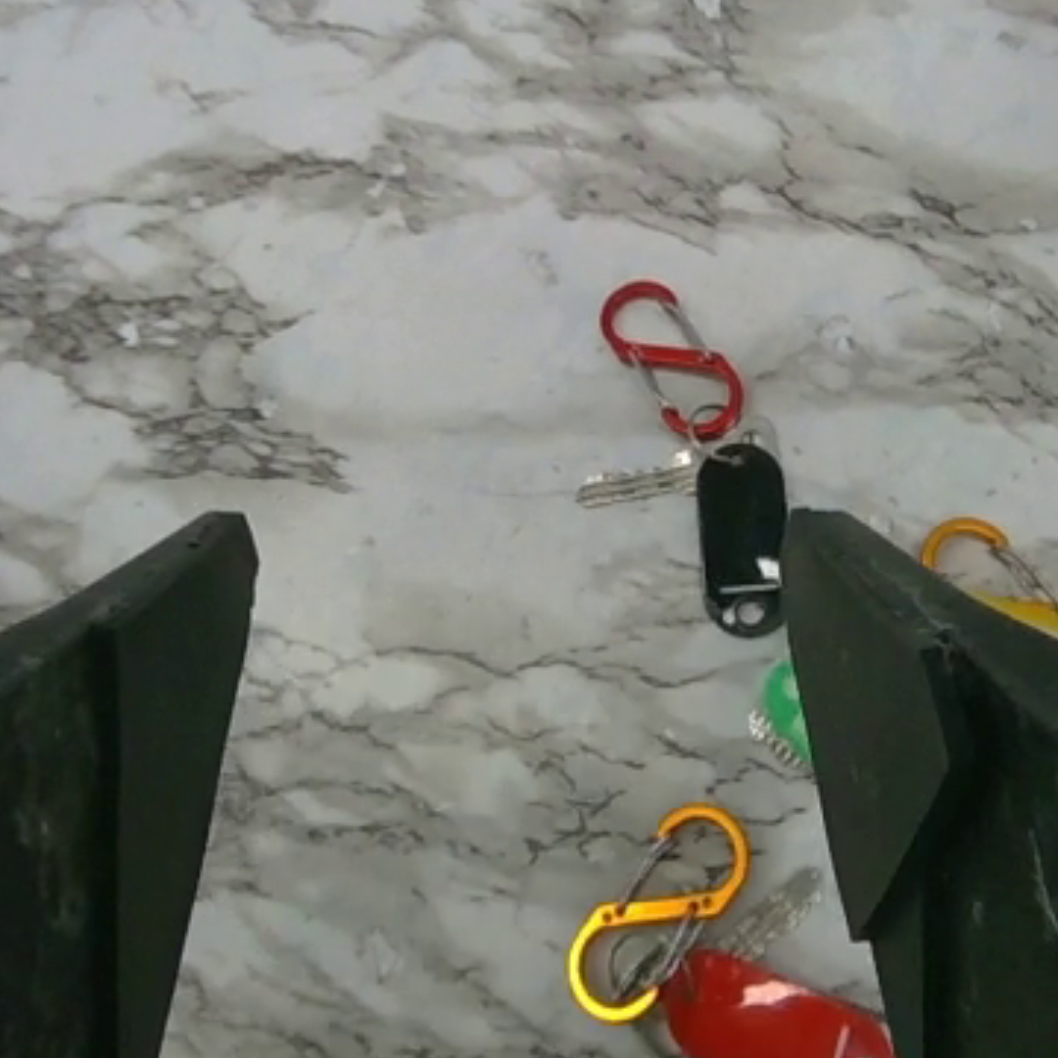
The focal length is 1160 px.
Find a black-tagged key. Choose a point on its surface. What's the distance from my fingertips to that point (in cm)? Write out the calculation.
Where the fingertips would meet: at (516, 533), depth ~ 14.9 cm
Black-tagged key: at (745, 480), depth ~ 29.4 cm
Forward = object depth - fingertip depth = 29.4 - 14.9 = 14.5 cm
Right of the fingertips ~ 5.1 cm
Down from the fingertips ~ 0.4 cm
Total distance = sqrt(forward**2 + right**2 + down**2) = sqrt(14.5**2 + 5.1**2 + 0.4**2) = 15.4 cm
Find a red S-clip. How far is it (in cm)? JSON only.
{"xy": [653, 357], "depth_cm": 31.3}
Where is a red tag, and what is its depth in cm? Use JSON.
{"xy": [771, 1033], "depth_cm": 23.7}
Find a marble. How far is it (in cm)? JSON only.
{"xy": [174, 89], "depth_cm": 38.8}
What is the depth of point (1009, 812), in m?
0.079
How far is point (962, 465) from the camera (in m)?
0.287
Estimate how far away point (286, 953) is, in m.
0.270
